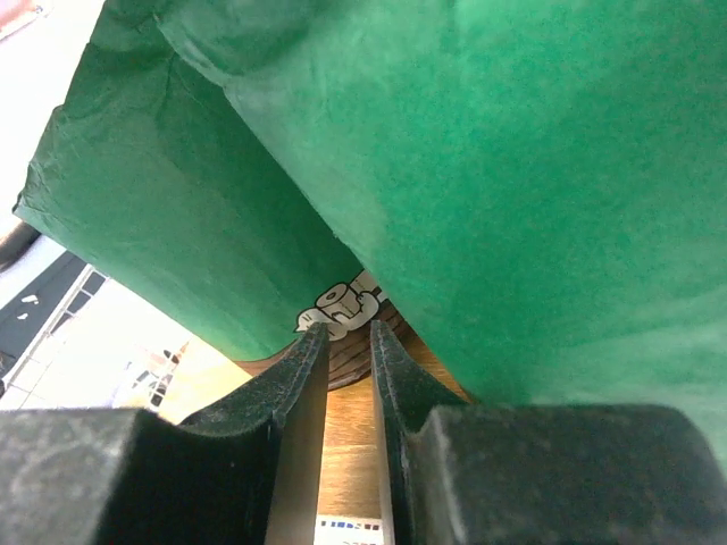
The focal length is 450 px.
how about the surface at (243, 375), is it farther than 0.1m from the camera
yes
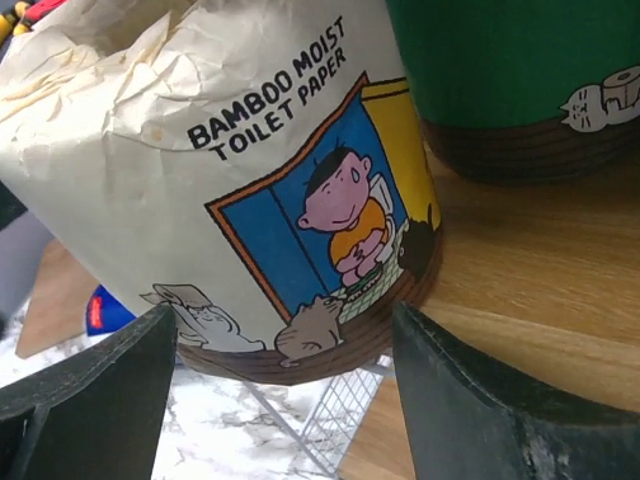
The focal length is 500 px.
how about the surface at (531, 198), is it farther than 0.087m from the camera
yes
